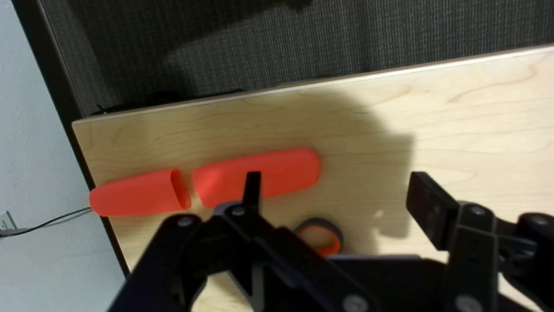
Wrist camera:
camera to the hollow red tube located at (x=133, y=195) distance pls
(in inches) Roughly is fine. 12 inches
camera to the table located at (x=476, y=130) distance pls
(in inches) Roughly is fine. 10 inches
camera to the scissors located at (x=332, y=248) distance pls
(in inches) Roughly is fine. 12 inches
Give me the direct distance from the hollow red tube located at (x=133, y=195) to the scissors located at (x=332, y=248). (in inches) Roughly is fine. 8 inches
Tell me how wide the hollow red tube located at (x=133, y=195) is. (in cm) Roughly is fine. 4 centimeters
